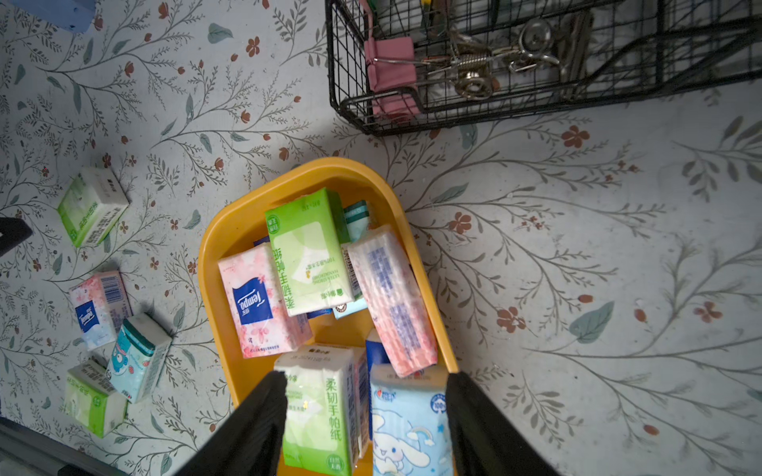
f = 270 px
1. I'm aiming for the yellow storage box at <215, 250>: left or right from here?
Left, I think.
